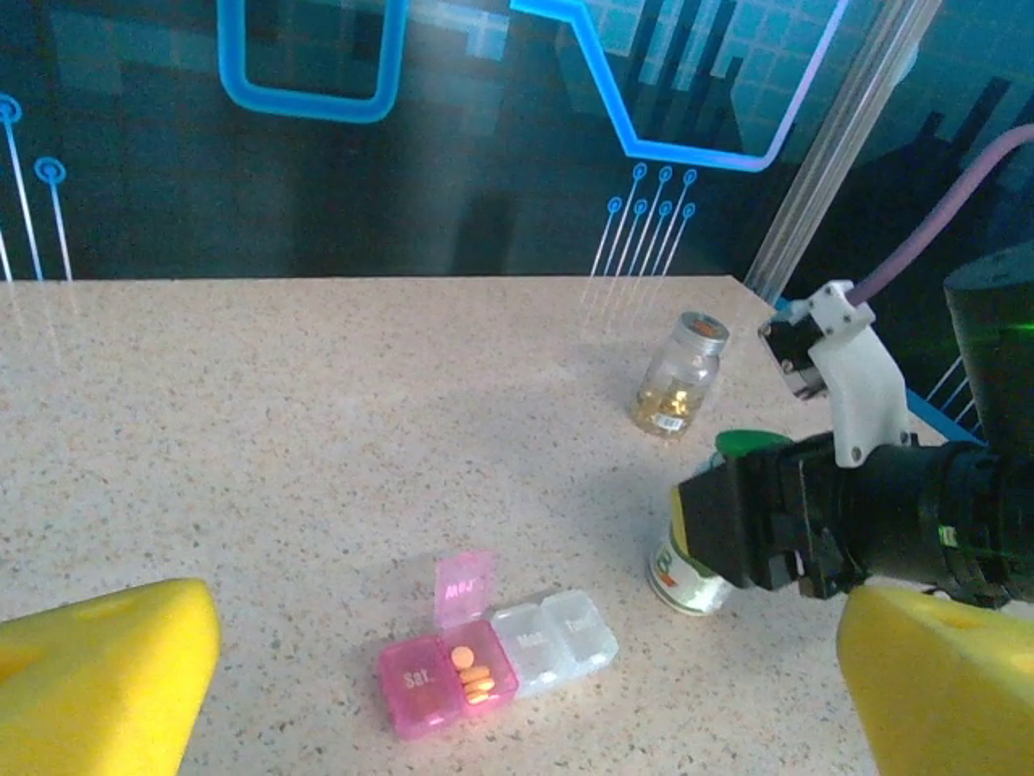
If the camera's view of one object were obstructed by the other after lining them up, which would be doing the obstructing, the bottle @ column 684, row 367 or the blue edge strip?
the bottle
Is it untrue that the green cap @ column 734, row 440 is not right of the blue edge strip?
no
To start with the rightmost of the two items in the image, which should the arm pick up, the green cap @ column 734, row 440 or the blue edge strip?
the blue edge strip
